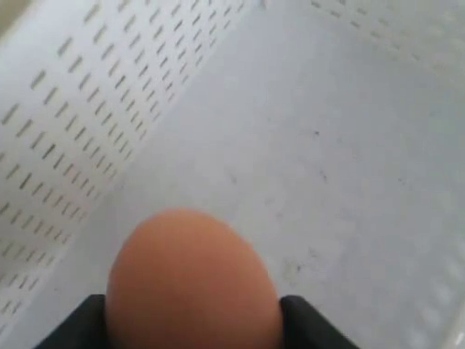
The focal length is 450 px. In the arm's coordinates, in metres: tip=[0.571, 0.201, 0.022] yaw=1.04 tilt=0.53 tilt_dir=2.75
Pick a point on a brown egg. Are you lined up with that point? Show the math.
Brown egg: at (192, 303)
Spot straight below the gripper: (198, 329)
Offset right in the image ≈ 0.000 m
Offset up in the image ≈ 0.008 m
Image right, in the arm's axes = (cos(yaw), sin(yaw)) = (cos(1.04), sin(1.04)) = (0.506, 0.862)
Image up, in the arm's axes = (-sin(yaw), cos(yaw)) = (-0.862, 0.506)
Move = offset right * image right + offset up * image up = 0.000 * (0.506, 0.862) + 0.008 * (-0.862, 0.506) = (-0.007, 0.004) m
Target = tip + move = (0.571, 0.201) + (-0.007, 0.004) = (0.564, 0.205) m
Length of the move = sqrt((-0.007)^2 + 0.004^2) = 0.008 m
Lined up (within 0.02 m)? 0.008 < 0.02, so yes
